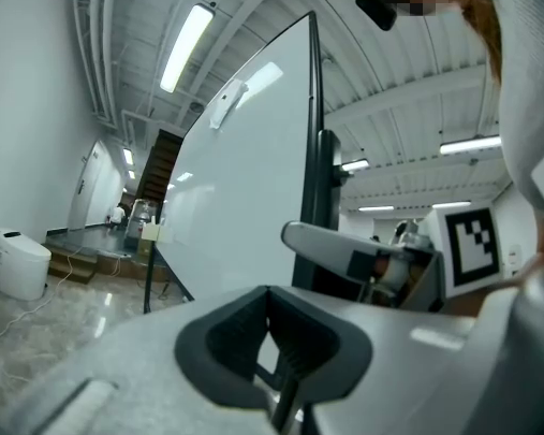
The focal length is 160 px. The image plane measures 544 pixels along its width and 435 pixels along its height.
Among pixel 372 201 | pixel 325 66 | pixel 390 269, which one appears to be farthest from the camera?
pixel 372 201

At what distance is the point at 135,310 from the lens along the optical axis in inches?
45.55

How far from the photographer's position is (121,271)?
1689 millimetres

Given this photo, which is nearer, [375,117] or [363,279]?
[363,279]

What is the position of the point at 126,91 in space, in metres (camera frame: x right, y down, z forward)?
(-2.156, -1.861, 1.456)

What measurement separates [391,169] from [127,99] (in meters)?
4.87

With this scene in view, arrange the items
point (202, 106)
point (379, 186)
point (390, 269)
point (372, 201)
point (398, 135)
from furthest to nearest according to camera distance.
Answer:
point (372, 201) > point (379, 186) > point (398, 135) > point (202, 106) > point (390, 269)

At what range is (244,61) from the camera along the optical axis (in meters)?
1.23

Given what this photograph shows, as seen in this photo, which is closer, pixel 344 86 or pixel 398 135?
pixel 344 86

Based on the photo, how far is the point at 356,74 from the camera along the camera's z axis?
3.925 ft

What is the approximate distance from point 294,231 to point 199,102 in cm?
216.5

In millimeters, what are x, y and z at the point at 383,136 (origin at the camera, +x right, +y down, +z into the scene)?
(1678, -1165, 1999)

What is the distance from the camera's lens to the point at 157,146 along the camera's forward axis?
2548 mm

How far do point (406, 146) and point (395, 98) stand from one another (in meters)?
1.17

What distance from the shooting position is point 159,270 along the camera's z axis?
6.538 ft

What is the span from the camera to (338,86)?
1.40 meters

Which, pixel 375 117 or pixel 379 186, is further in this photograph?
pixel 379 186

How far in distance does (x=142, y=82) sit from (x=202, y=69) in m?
1.06

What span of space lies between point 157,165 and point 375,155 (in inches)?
169.72

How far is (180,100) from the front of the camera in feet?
5.82

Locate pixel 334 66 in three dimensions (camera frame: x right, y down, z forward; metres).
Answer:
(0.640, -1.463, 1.165)

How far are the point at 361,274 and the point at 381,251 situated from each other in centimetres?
2.1

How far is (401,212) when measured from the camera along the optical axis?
14.364 ft
